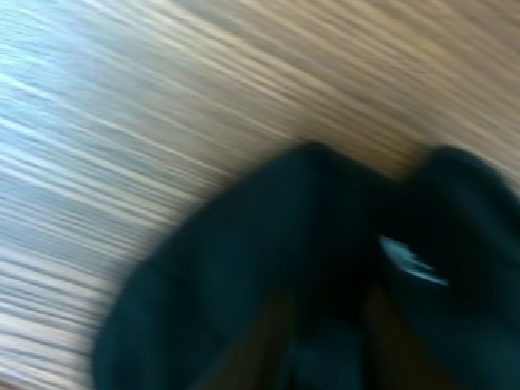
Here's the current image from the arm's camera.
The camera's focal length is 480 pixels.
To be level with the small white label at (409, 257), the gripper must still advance 3.9 cm.
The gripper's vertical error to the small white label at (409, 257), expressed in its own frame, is 2.2 cm down.
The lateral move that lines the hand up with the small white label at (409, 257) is 2.4 cm to the right.
